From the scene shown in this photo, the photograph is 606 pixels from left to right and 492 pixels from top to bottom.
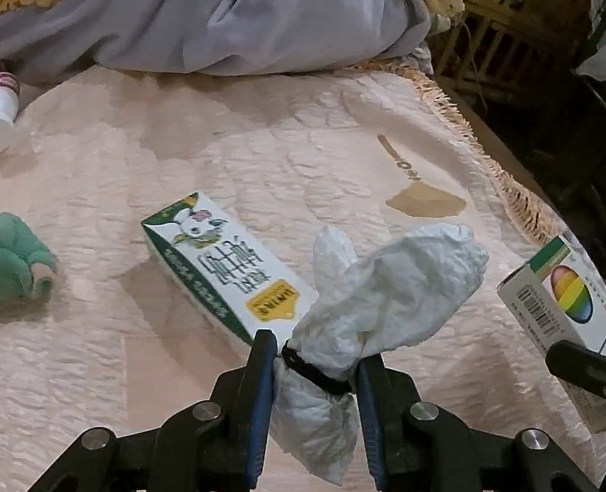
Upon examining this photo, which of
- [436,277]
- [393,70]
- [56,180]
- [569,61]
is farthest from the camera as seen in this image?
[569,61]

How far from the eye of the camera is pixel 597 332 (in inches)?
5.52

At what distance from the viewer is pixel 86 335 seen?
0.196m

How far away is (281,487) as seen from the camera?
15.6cm

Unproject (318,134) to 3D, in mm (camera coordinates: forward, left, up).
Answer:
(329, -14, 103)

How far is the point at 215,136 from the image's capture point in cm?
31.8

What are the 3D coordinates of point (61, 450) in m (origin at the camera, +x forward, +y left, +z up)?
(0.148, 0.134, -0.111)

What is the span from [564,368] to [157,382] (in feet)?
0.694

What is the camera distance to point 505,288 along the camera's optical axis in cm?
16.2

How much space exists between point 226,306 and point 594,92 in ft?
4.277

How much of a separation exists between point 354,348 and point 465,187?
0.877ft

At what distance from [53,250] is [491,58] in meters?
1.278

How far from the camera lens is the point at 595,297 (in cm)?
15.3

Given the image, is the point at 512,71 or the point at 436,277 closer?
the point at 436,277

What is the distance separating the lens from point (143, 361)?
0.634 feet

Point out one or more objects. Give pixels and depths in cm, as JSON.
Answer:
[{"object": "pink bedspread", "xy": [139, 403], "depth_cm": 17.7}, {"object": "crumpled white wad", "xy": [397, 283], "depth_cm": 9.4}, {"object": "grey quilt", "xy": [229, 24], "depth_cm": 27.7}, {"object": "green-and-white milk carton", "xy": [223, 271], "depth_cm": 19.5}]

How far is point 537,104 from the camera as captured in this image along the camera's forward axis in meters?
1.176

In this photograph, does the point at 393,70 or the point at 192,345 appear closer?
the point at 192,345
